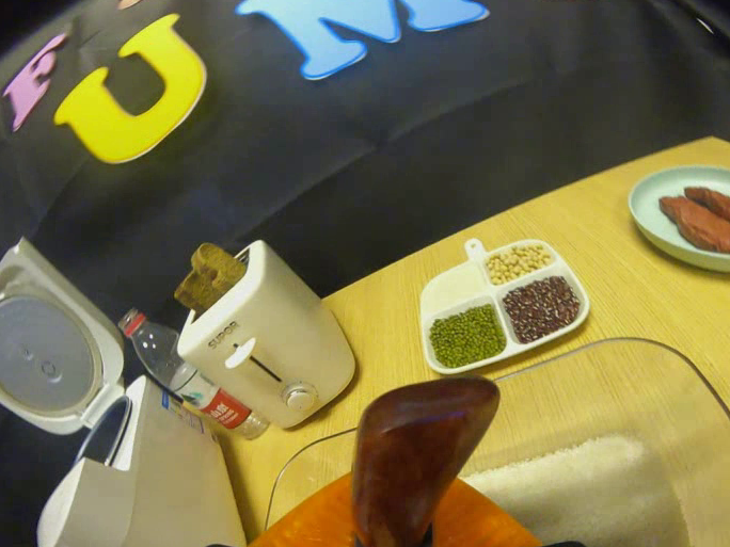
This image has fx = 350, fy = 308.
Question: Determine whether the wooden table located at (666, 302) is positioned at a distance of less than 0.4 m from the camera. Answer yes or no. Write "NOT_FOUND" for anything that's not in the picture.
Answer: yes

